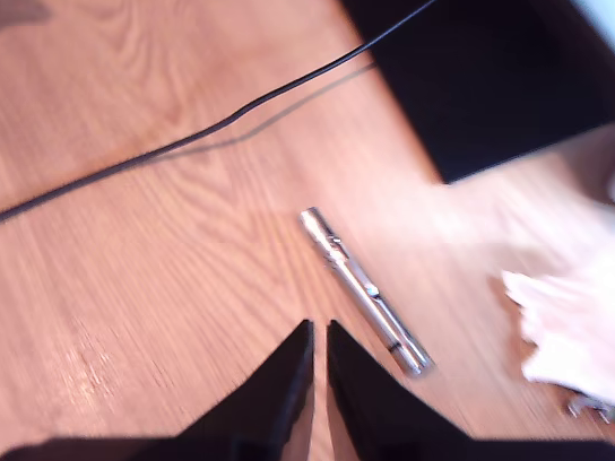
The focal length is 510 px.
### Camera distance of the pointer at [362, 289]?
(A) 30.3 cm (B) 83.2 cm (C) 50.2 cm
(A)

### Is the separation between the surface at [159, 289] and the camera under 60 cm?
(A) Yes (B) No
(A)

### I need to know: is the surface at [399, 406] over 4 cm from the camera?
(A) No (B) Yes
(B)

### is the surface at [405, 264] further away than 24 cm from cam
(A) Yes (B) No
(A)

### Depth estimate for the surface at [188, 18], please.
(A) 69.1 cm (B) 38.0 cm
(B)

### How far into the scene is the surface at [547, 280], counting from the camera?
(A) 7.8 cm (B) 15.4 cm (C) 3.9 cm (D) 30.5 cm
(D)

